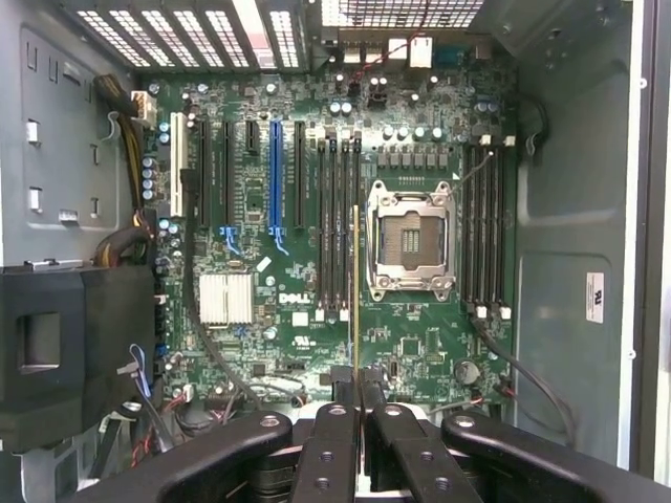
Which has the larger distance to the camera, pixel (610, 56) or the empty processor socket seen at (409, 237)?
The empty processor socket seen at (409, 237)
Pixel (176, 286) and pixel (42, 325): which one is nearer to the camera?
Pixel (42, 325)
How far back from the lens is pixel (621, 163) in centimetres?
23.0 cm
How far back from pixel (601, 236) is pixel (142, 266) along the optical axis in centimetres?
7.3 cm
